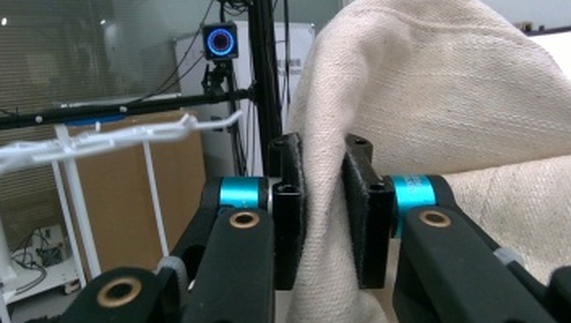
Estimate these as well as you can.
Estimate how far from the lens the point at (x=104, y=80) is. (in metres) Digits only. 2.407
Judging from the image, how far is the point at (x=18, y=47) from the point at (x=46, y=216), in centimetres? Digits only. 105.3
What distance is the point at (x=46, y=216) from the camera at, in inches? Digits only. 84.6
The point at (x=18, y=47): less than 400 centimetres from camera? Yep.
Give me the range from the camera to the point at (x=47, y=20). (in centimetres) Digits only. 216.1
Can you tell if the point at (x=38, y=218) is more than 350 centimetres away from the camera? Nope.
